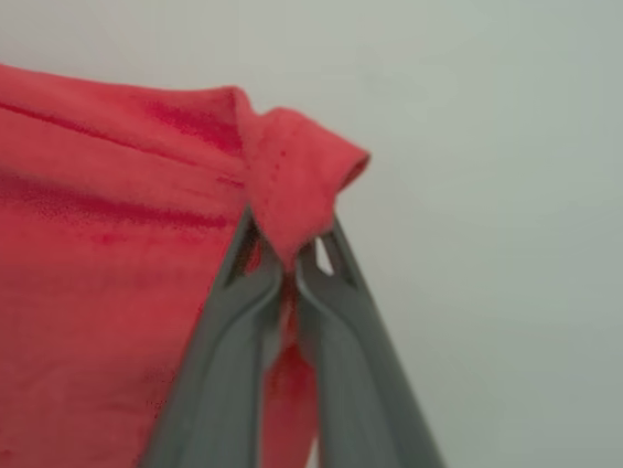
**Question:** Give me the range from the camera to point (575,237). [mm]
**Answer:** 212 millimeters

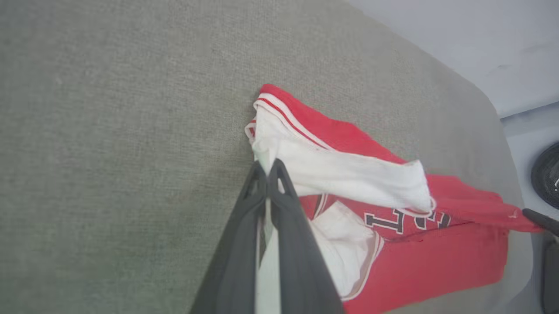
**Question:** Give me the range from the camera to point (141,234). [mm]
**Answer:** 138 millimeters

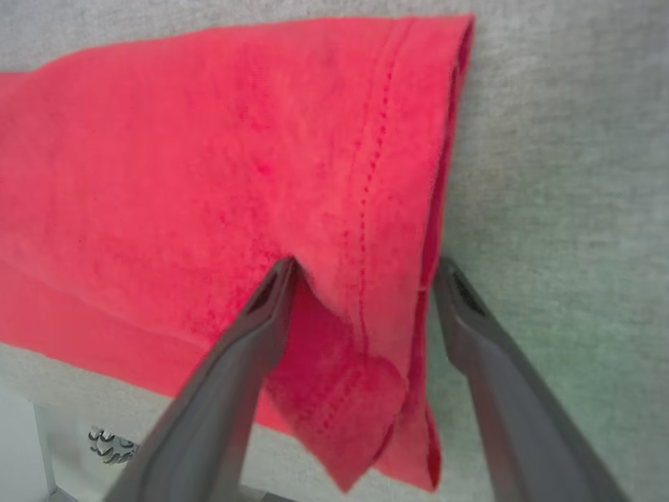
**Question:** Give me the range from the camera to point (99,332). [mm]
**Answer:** 172 millimeters

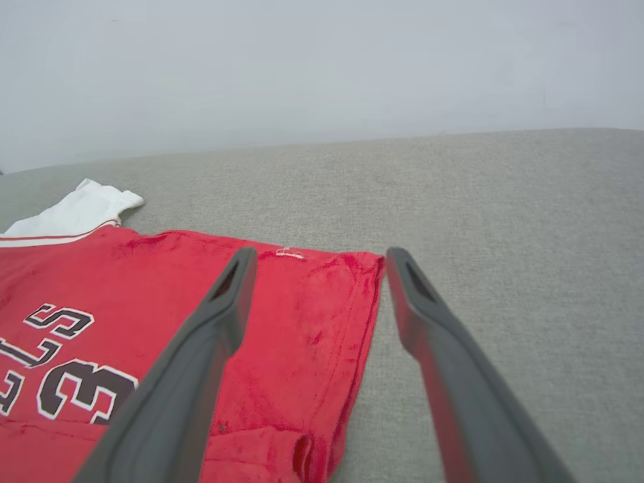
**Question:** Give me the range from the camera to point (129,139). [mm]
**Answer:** 657 millimeters

